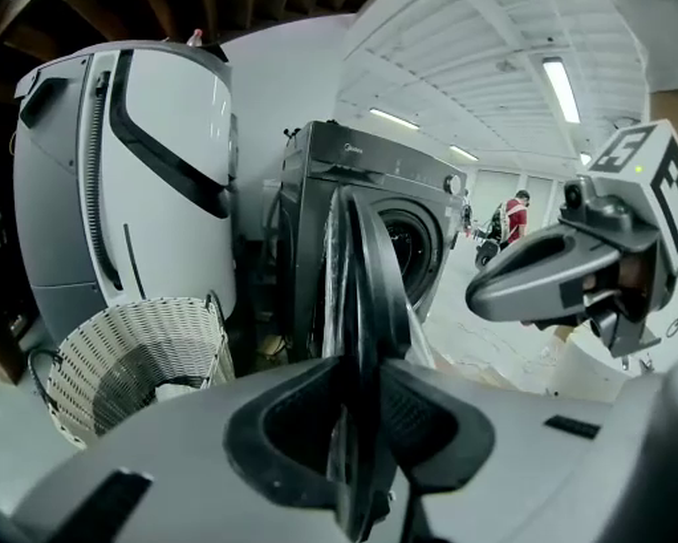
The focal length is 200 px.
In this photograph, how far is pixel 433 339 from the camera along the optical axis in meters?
1.53

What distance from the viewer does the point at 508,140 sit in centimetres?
286.3

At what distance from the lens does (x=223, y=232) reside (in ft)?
1.87

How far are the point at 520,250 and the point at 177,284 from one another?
26.15 inches

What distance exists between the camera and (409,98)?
8.969ft

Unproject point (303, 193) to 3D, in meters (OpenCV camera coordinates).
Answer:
(-0.086, -0.184, 0.449)

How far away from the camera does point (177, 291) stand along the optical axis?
0.46 meters

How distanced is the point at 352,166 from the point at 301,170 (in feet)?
0.40

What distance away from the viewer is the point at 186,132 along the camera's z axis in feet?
1.15

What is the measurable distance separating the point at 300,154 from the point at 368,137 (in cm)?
17.4

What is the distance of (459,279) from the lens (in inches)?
106.62

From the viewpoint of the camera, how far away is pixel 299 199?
1.516 feet

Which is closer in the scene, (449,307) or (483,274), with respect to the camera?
(483,274)

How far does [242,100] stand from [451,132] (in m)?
4.42

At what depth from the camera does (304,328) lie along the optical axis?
60.1cm

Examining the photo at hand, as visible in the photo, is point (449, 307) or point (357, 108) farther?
point (357, 108)

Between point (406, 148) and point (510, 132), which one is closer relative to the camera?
point (406, 148)

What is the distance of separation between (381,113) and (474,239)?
3032 millimetres

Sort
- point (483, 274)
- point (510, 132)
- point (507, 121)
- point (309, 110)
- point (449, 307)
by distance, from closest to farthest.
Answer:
point (483, 274) → point (309, 110) → point (449, 307) → point (507, 121) → point (510, 132)

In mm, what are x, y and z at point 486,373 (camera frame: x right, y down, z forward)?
(1093, 790, 1198)

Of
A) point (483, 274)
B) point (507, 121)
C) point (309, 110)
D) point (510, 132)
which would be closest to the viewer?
point (483, 274)

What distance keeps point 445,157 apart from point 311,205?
6198mm

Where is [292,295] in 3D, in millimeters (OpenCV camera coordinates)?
(-135, 70, 576)
